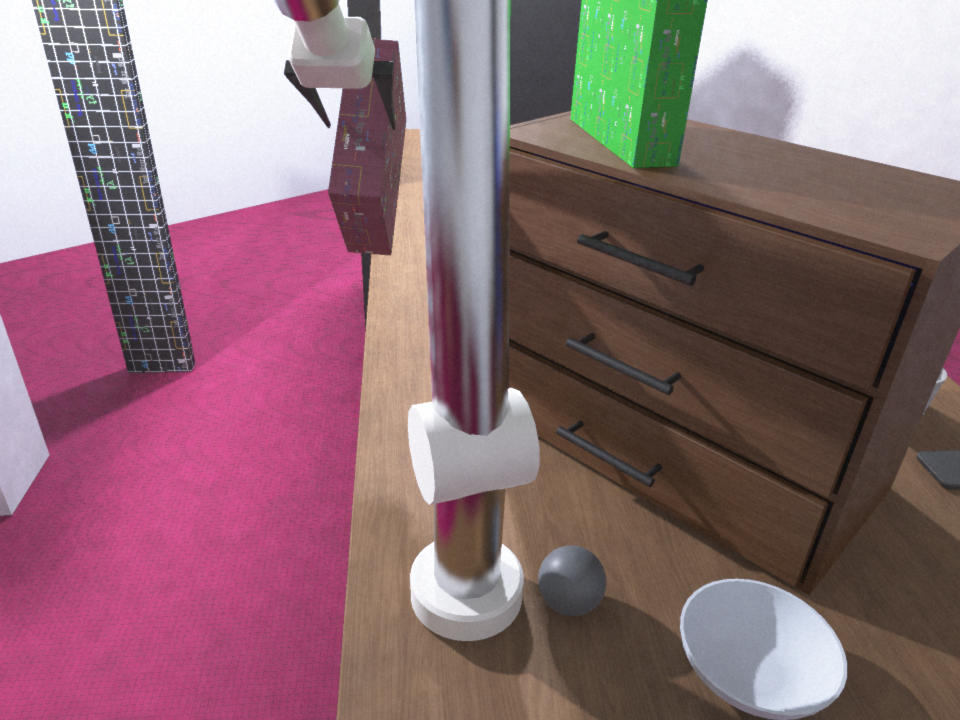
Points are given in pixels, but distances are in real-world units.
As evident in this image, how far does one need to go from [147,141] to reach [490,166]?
5.445 ft

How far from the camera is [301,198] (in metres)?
3.536

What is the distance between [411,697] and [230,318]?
81.57 inches

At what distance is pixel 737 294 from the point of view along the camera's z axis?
2.244ft

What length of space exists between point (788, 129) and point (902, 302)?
3.428m

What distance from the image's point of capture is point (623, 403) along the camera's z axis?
32.97 inches

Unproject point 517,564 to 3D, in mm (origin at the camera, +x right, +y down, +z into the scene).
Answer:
(38, 205, 740)

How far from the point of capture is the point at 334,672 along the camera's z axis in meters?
1.380

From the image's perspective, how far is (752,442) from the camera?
0.731 m

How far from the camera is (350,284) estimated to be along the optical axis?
2767 mm

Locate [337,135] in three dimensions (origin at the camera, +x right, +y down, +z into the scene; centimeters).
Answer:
(-16.6, -26.1, 85.9)

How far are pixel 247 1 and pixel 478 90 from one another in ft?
9.857

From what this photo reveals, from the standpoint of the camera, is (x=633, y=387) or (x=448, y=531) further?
(x=633, y=387)

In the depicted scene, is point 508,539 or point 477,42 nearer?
point 477,42

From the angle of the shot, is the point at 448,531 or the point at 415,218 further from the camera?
the point at 415,218

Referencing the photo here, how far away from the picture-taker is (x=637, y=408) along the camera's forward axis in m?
0.830

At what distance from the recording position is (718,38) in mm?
3738
